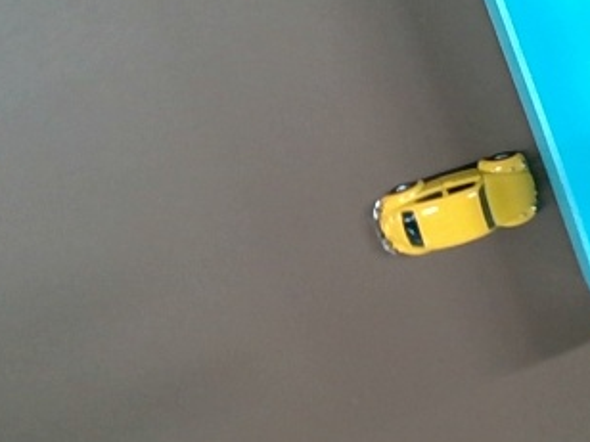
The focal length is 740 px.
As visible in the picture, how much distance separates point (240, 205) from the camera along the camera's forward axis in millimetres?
512

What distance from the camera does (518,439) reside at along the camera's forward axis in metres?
0.56

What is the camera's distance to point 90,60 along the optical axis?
489mm

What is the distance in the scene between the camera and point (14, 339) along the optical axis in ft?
1.82

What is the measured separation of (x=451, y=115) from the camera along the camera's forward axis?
484mm

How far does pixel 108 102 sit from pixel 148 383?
20.5 centimetres

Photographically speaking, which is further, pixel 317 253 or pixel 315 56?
pixel 317 253

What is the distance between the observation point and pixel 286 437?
567mm

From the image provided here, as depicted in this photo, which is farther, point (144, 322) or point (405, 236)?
point (144, 322)

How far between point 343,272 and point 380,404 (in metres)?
0.11

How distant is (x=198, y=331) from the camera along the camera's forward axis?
21.41 inches

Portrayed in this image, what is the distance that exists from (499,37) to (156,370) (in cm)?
33.4

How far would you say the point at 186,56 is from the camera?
1.587ft

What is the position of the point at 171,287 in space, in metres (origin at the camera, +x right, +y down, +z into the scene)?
(-0.084, 0.047, 0.534)

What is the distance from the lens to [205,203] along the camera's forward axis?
513 mm

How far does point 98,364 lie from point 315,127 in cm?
23.3

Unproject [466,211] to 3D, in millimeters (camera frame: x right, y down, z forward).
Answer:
(110, -6, 466)

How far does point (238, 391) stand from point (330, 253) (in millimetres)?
127

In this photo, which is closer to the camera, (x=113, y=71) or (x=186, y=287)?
(x=113, y=71)

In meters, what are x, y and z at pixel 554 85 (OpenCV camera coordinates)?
(0.172, -0.091, 0.473)

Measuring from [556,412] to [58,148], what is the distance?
0.40 m
